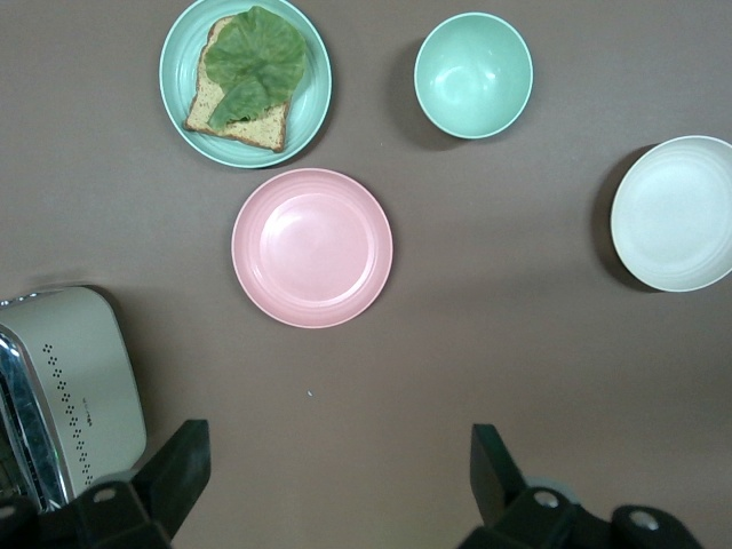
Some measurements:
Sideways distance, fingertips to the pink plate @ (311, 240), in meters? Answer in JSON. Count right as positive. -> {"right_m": -0.065}
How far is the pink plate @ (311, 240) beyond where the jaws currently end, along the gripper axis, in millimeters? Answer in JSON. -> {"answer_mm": 413}
